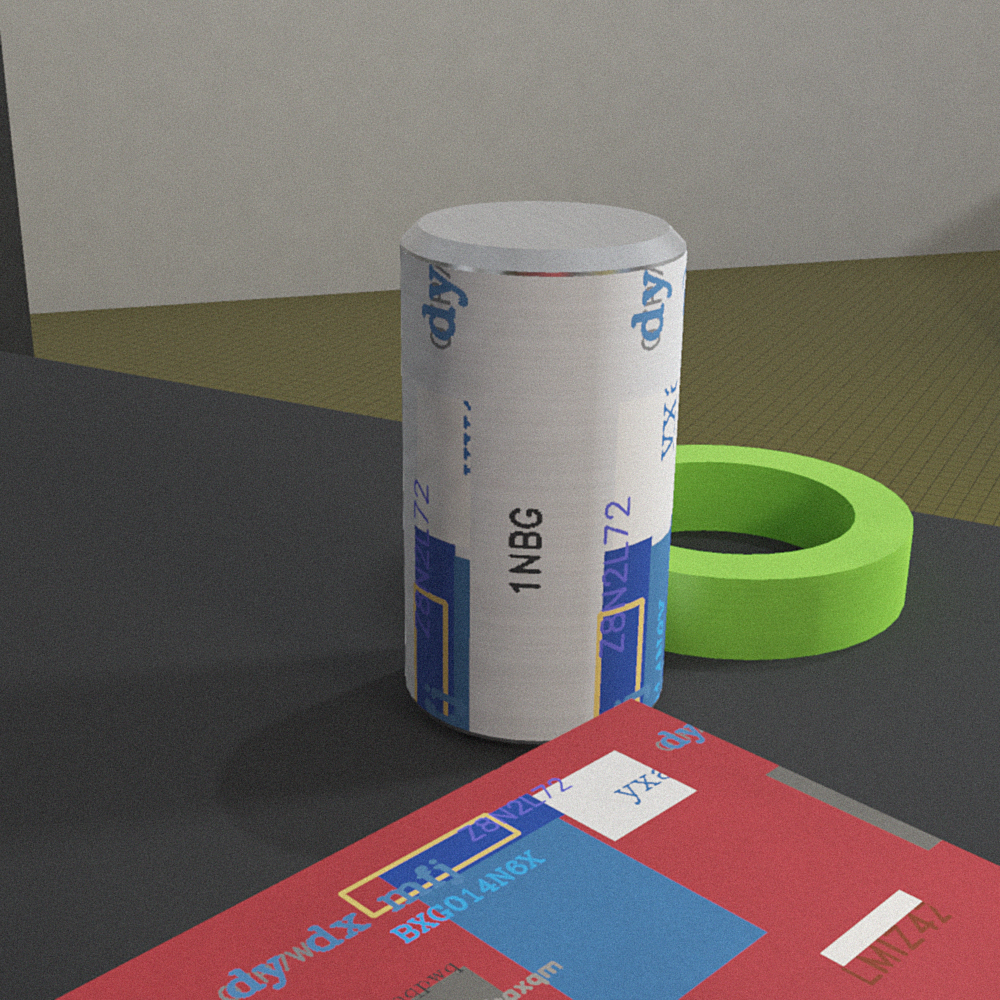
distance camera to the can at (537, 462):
331 mm
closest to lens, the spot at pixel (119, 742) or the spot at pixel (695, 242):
The spot at pixel (119, 742)
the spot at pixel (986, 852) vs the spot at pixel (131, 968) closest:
The spot at pixel (131, 968)
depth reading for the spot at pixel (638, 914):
147 mm
